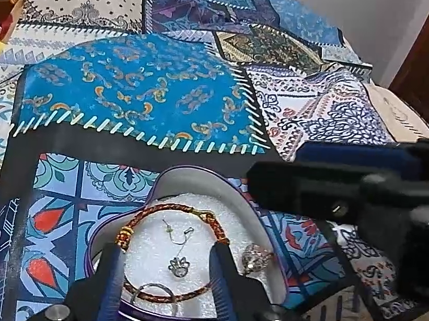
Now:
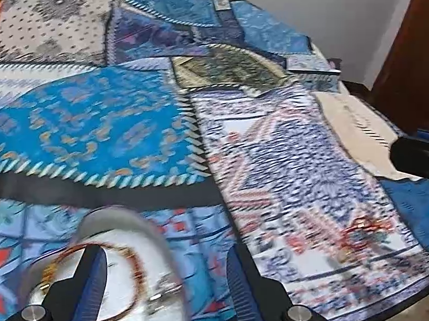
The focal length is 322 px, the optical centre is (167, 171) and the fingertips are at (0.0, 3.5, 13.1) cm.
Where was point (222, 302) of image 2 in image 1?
[304, 276]
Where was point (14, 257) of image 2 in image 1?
[66, 219]
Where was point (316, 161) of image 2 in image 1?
[377, 142]
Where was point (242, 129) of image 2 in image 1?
[296, 106]
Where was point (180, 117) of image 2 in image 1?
[237, 87]
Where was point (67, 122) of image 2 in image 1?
[120, 80]
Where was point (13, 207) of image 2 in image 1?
[65, 163]
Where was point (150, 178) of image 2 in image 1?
[213, 144]
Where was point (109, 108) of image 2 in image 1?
[164, 70]
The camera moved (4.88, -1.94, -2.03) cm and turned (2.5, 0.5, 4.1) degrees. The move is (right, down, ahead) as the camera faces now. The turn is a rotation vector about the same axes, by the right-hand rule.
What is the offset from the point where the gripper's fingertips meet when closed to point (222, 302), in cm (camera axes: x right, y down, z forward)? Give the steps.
Match in image 1: (304, 276)
Lens distortion: too large to triangulate
Estimated depth: about 18.7 cm
Right of the camera: about 3.4 cm
Down from the camera: about 8.2 cm
From the fingertips = (right, down, depth) - fingertips = (3.4, 8.2, 18.7) - (0.0, 3.5, 13.1) = (3.4, 4.7, 5.6) cm
Between the fingers? no
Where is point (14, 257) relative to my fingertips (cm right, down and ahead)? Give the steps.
Match in image 1: (66, 219)
Lens distortion: too large to triangulate
Estimated depth: about 20.3 cm
Right of the camera: about -10.8 cm
Down from the camera: about 6.0 cm
From the fingertips = (right, down, depth) - fingertips = (-10.8, 6.0, 20.3) - (0.0, 3.5, 13.1) = (-10.8, 2.5, 7.2) cm
Between the fingers? no
